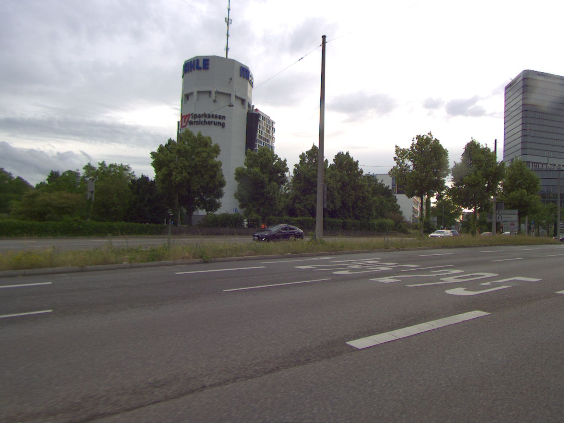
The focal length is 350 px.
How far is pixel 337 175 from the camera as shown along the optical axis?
191 ft

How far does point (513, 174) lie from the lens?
42482 millimetres

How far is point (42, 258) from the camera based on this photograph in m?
11.2

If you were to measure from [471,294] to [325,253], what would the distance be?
1054 cm

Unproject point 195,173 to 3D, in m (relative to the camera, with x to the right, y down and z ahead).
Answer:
(-9.05, -3.81, 36.58)

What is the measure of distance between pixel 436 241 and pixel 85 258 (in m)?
22.2

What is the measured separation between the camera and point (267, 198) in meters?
42.5

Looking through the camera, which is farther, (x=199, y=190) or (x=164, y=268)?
(x=199, y=190)

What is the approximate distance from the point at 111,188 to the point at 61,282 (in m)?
26.3

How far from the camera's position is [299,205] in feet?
161

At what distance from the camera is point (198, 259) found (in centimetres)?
1331

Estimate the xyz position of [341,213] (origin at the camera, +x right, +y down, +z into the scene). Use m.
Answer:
(9.60, 0.37, 56.04)

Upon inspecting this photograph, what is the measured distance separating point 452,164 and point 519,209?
14.1m

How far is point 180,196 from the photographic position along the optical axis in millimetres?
39067

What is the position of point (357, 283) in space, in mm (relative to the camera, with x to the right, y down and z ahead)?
(1840, 1680, 8339)

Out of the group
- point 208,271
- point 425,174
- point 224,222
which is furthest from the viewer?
point 224,222

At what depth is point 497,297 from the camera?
6.68 meters

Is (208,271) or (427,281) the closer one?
(427,281)

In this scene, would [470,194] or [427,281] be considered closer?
[427,281]

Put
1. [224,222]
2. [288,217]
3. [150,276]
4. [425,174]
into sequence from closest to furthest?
[150,276], [425,174], [224,222], [288,217]

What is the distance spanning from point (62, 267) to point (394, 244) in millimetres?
17899

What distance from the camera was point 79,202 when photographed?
31.0m

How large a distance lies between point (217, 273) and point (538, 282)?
838 centimetres
